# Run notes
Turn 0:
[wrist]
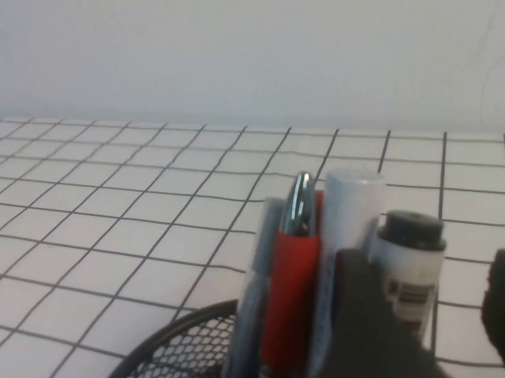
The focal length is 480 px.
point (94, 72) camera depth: 571 mm.
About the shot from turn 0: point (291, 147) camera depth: 465 mm.
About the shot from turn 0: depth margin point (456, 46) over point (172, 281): 90 mm.
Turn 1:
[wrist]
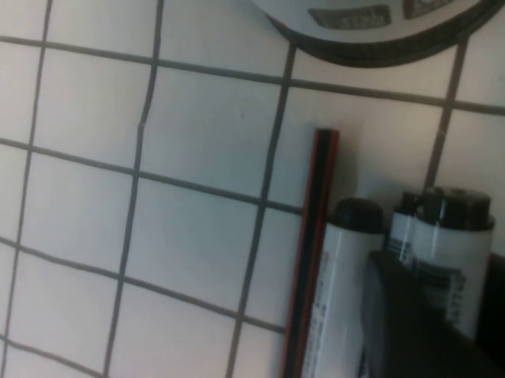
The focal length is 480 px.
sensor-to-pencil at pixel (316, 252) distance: 143 mm.
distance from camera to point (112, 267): 174 mm.
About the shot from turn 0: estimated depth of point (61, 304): 318 mm.
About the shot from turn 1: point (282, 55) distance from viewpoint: 146 mm.
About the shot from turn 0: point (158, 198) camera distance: 423 mm.
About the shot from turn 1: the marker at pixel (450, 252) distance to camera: 97 mm.
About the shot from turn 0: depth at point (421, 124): 448 mm.
